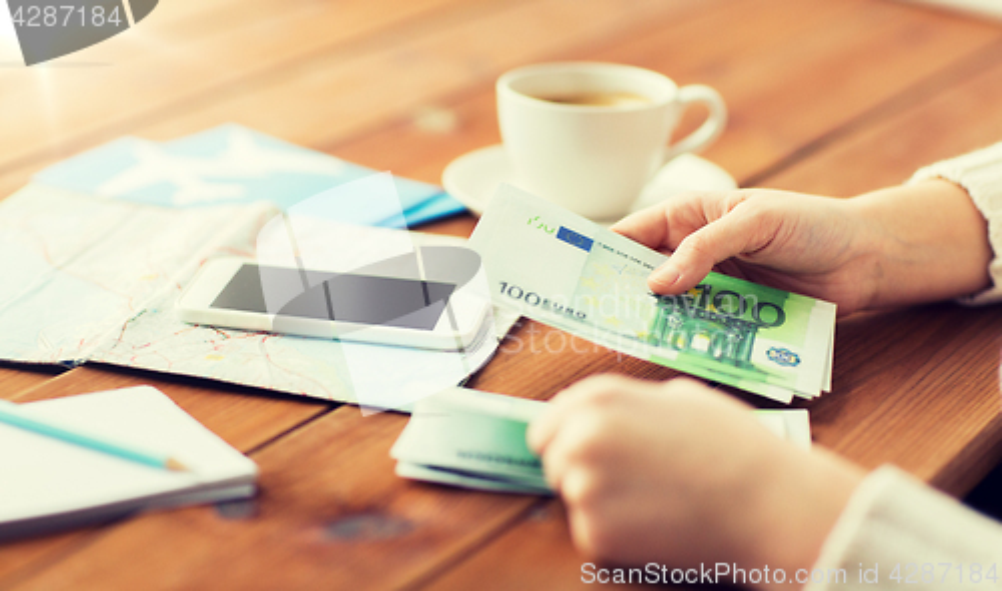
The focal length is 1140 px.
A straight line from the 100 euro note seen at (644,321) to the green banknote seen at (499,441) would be 85 millimetres long.
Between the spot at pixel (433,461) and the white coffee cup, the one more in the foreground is the spot at pixel (433,461).
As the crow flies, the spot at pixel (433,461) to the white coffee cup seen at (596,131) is 198 millimetres.
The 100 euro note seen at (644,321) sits 431 millimetres from the camera.
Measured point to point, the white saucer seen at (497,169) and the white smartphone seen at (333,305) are 160 millimetres apart.
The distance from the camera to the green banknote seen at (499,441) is 378 millimetres.
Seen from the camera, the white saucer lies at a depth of 568 millimetres.
